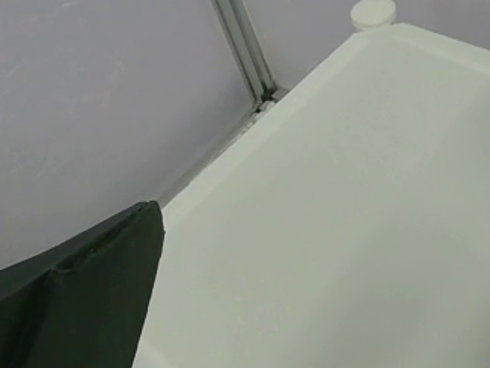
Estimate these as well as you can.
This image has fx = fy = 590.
Operator: To shove the round white knob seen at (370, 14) toward the middle of the image, which side of it do you press on, right or left?
Robot: Right.
Operator: To move the round white knob toward the frame edge it is already nearest, should the wrist yaw left or right?
Robot: Left.
